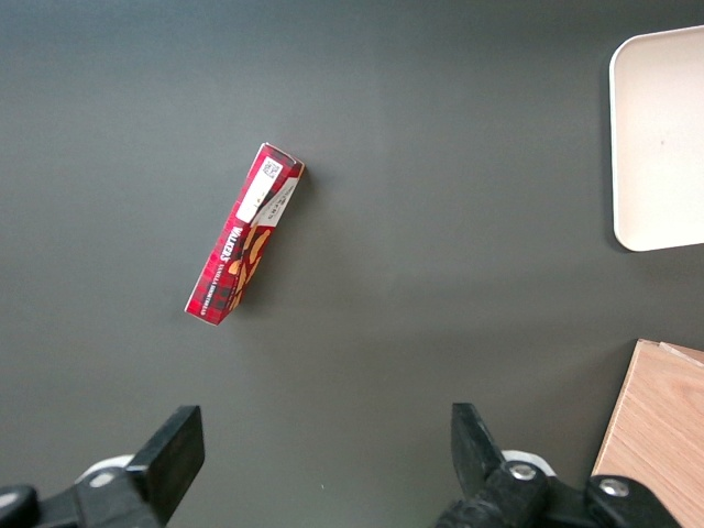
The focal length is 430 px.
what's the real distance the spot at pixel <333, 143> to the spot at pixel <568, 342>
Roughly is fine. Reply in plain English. A string stretched from the spot at pixel <333, 143> to the spot at pixel <568, 342> would measure 419 mm.
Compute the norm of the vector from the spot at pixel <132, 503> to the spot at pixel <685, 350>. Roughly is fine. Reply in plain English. The distance separating the spot at pixel <132, 503> and the spot at pixel <685, 350> is roughly 664 mm.
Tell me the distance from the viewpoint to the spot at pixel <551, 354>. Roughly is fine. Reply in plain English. The distance between the camera and the spot at pixel <551, 354> comes out to 594 mm.
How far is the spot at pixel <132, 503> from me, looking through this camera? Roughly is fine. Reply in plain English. Along the camera's viewing axis, the spot at pixel <132, 503> is 87 mm out.
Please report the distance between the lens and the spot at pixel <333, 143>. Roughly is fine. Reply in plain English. The distance between the camera and the spot at pixel <333, 143> comes out to 545 mm.
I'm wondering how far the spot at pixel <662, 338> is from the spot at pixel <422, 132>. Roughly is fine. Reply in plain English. The 3D distance between the spot at pixel <422, 132> and the spot at pixel <662, 338> comes to 439 mm.
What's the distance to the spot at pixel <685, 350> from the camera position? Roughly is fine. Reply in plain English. The spot at pixel <685, 350> has a depth from the camera of 549 mm.
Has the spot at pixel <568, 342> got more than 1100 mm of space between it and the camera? No.
